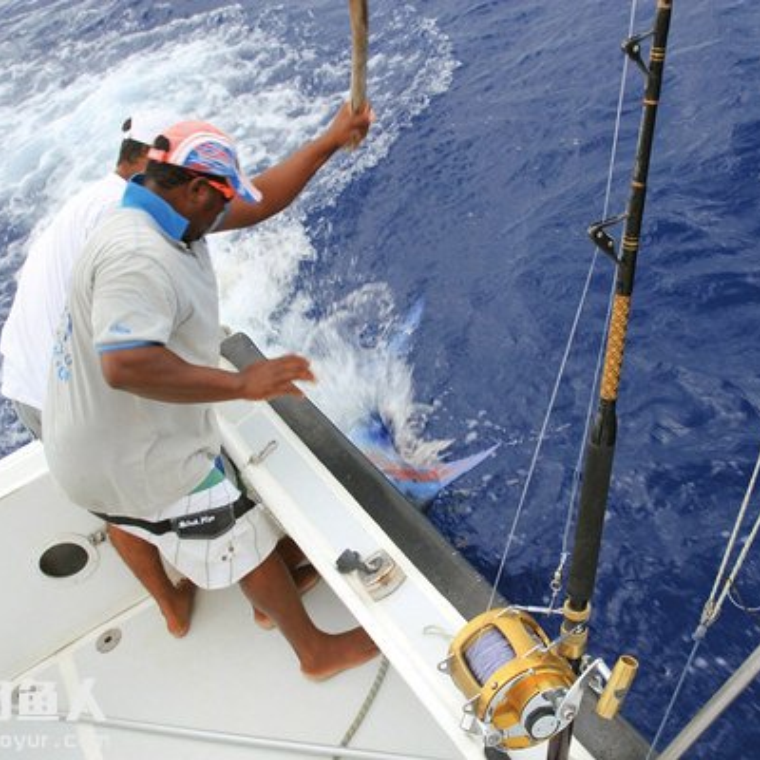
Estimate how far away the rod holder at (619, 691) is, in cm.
171.1
